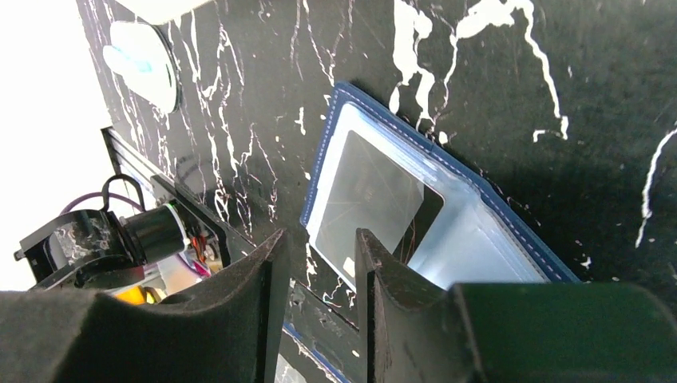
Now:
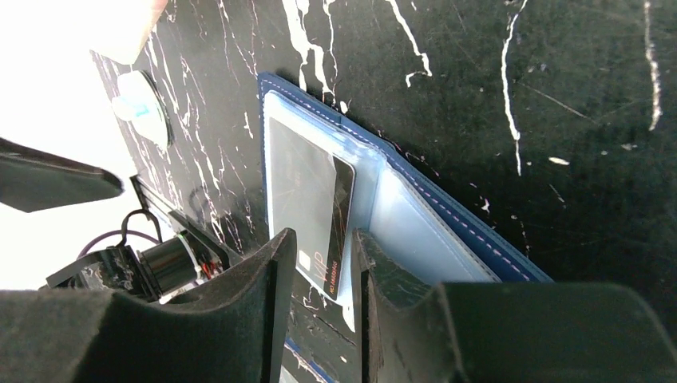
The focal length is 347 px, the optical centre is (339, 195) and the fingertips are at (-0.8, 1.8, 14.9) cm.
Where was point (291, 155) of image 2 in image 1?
[368, 172]
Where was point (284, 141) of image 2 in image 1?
[363, 157]
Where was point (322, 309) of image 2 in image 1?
[346, 306]
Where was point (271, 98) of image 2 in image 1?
[349, 110]
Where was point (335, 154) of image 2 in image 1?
[426, 182]
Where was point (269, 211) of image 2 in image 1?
[316, 213]
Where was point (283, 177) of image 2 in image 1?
[350, 189]
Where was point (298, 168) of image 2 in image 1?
[373, 185]
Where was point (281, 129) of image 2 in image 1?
[363, 145]
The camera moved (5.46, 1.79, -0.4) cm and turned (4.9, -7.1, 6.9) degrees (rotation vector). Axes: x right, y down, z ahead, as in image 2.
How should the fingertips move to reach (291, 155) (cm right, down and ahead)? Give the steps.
In image 1: (368, 172)
Lens distortion: small
Without the rotation = (368, 172) rotated by (-4.9, 7.1, -6.9) degrees = (411, 196)
Disparity in x = 411 - 291 = 120 px
Pixels from centre = 411 - 339 = 72 px
Depth = (focal length * move right - pixels from centre * move ahead) / disparity = (347 * 5.46 - 72 * (-0.4)) / 120 = (1894.62 - (-28.8)) / 120 = 1923.42 / 120 = 16.0 cm
Right of the camera = (x - centre x) * depth / focal length = (291 - 339) * 16.0 / 347 = -2.2 cm
Down from the camera = (y - centre y) * depth / focal length = (155 - 195) * 16.0 / 347 = -1.8 cm
From the fingertips = (right, down, depth) - fingertips = (-2.2, -1.8, 16.0) - (-0.8, 1.8, 14.9) = (-1.4, -3.6, 1.1) cm
Between the fingers? no
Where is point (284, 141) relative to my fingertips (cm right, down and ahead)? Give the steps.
In image 1: (363, 157)
Lens distortion: small
Without the rotation = (363, 157) rotated by (-4.9, 7.1, -6.9) degrees = (403, 181)
Disparity in x = 403 - 284 = 119 px
Pixels from centre = 403 - 339 = 64 px
Depth = (focal length * move right - pixels from centre * move ahead) / disparity = (347 * 5.46 - 64 * (-0.4)) / 119 = (1894.62 - (-25.6)) / 119 = 1920.22 / 119 = 16.1 cm
Right of the camera = (x - centre x) * depth / focal length = (284 - 339) * 16.1 / 347 = -2.6 cm
Down from the camera = (y - centre y) * depth / focal length = (141 - 195) * 16.1 / 347 = -2.5 cm
From the fingertips = (right, down, depth) - fingertips = (-2.6, -2.5, 16.1) - (-0.8, 1.8, 14.9) = (-1.8, -4.3, 1.2) cm
Between the fingers? no
